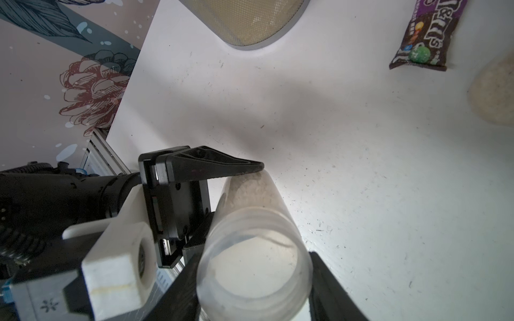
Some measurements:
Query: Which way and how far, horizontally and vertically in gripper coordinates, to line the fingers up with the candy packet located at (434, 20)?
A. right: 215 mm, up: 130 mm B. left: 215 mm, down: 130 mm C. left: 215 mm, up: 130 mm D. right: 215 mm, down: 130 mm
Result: A.
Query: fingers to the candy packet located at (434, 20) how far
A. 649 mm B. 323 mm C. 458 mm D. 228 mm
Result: B.
